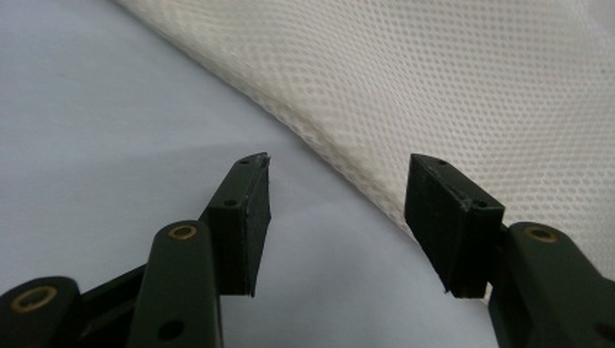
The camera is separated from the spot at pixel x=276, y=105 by 0.152 metres.
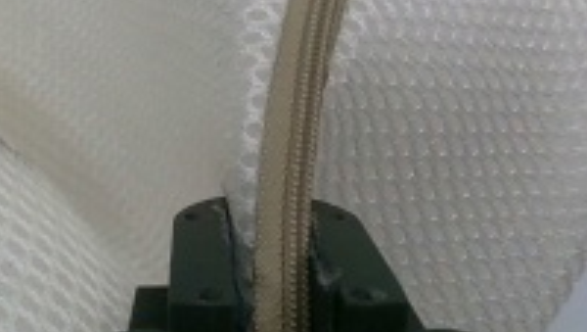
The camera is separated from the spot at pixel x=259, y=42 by 0.099 metres.
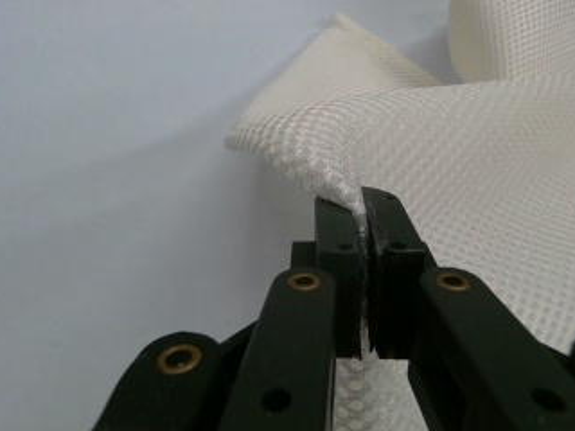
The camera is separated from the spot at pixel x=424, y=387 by 0.075 metres.
